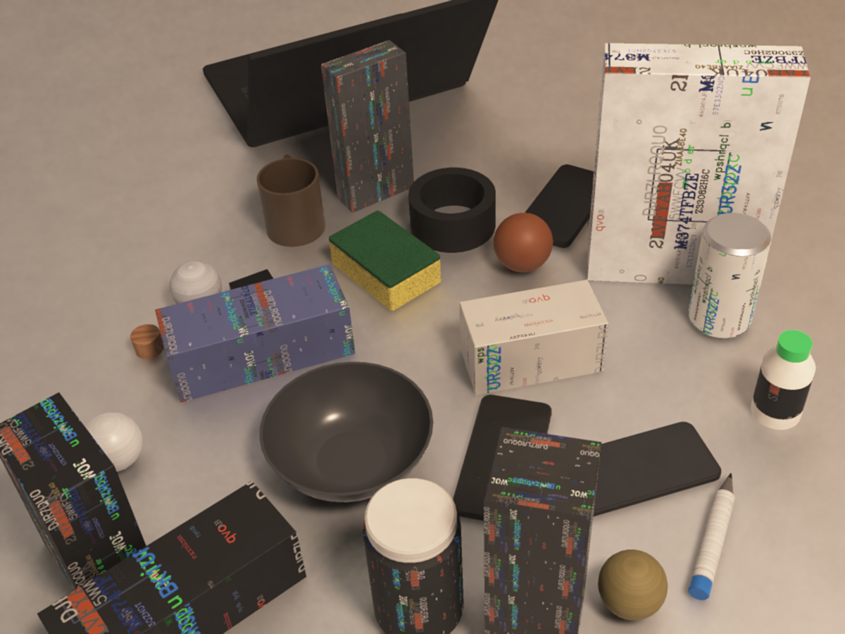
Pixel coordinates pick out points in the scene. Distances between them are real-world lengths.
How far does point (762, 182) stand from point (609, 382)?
0.255m

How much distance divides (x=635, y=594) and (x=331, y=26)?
1082mm

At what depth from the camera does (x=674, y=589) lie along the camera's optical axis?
896mm

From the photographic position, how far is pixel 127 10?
1.697 metres

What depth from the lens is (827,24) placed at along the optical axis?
61.64 inches

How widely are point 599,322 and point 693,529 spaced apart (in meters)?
0.217

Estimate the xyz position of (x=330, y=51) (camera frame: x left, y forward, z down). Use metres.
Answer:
(0.110, 1.262, -0.318)

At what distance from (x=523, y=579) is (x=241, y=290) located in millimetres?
466

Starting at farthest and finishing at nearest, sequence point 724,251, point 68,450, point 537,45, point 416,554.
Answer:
1. point 537,45
2. point 724,251
3. point 68,450
4. point 416,554

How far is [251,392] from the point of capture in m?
1.082

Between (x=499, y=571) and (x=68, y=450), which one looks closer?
(x=499, y=571)

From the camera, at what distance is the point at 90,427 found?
98.7cm

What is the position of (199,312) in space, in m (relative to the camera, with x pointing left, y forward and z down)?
(0.227, 1.072, -0.005)

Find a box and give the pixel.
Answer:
[538,532]

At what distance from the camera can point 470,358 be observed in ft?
3.459

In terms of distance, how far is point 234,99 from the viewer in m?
1.467

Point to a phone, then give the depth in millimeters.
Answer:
(652, 466), 981 millimeters

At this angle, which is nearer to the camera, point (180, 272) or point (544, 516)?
point (544, 516)

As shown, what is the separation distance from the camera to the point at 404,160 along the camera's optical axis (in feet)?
4.217
